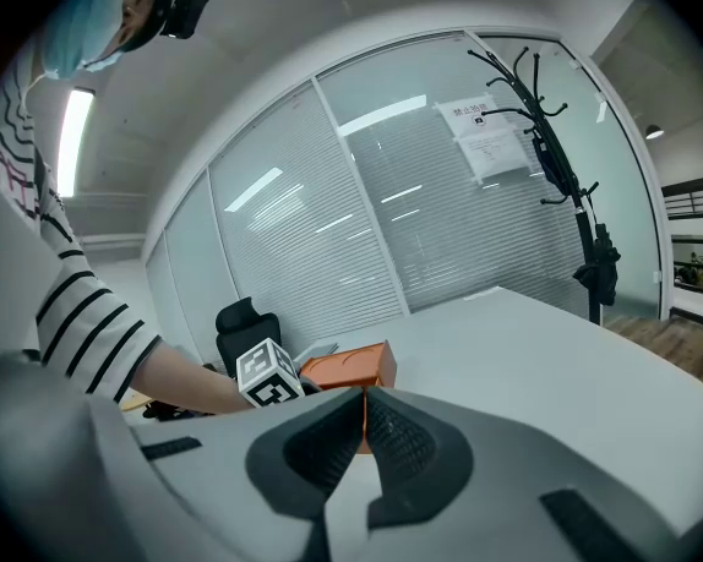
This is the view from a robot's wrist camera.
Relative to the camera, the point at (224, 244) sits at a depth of 125.6 centimetres.
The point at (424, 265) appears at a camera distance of 85.2 centimetres.
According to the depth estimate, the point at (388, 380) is 35.7 centimetres from the camera.
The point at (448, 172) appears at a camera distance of 75.8 centimetres.
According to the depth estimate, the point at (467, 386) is 27.3 centimetres from the camera.
